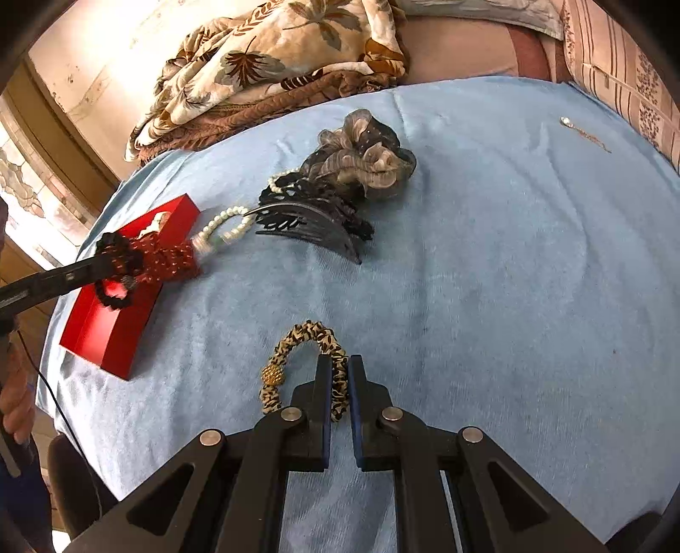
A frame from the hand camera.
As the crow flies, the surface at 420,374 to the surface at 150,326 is 25.1 cm.
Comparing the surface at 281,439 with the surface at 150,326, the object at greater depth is the surface at 150,326.
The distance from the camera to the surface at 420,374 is 12.4 cm.
